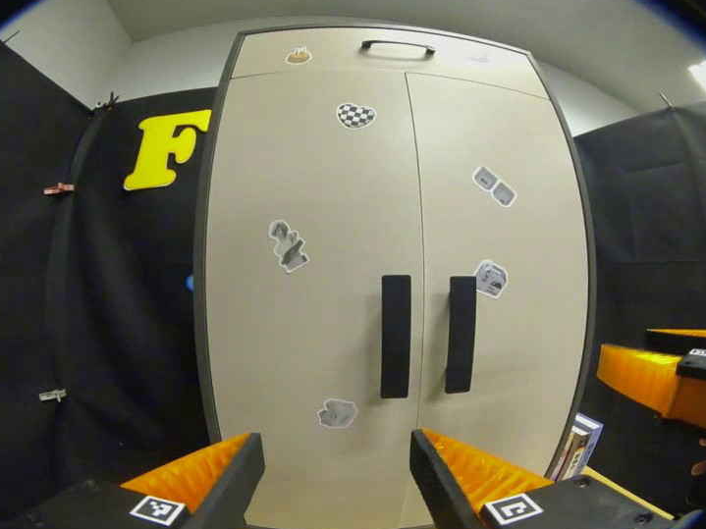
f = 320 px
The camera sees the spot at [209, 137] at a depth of 35.4 cm.
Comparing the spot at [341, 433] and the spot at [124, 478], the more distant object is the spot at [124, 478].
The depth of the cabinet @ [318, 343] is 32.5 cm.
